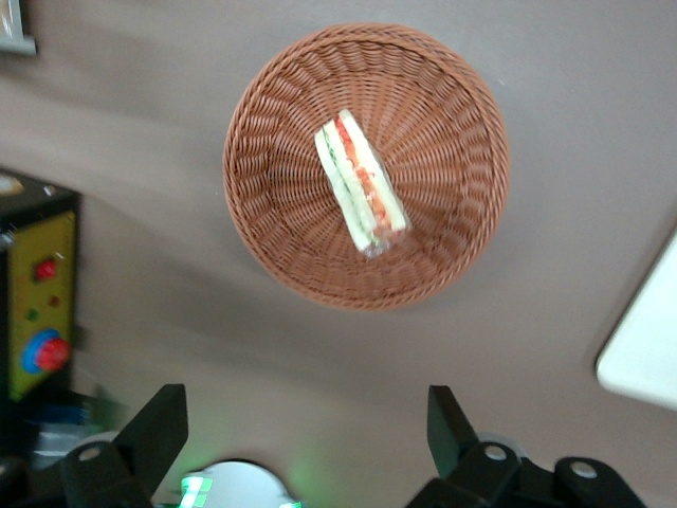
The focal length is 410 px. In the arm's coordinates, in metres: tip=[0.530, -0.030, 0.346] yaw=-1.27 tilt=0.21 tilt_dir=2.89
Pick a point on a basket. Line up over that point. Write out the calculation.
Basket: pixel (455, 159)
Spot straight below the gripper: (353, 233)
Offset right in the picture ≈ 0.104 m
Offset up in the picture ≈ 0.057 m
Picture right, in the arm's axes = (cos(yaw), sin(yaw)) = (cos(-1.27), sin(-1.27)) = (0.296, -0.955)
Picture up, in the arm's axes = (-sin(yaw), cos(yaw)) = (0.955, 0.296)
Move = offset right · picture right + offset up · picture up = 0.104 · (0.296, -0.955) + 0.057 · (0.955, 0.296) = (0.085, -0.082) m
Target = tip + move = (0.530, -0.030) + (0.085, -0.082) = (0.615, -0.112) m
Distance to move = √(0.085² + (-0.082)²) = 0.118 m
Lined up before moving (within 0.02 m)? 0.118 ≥ 0.02, so no
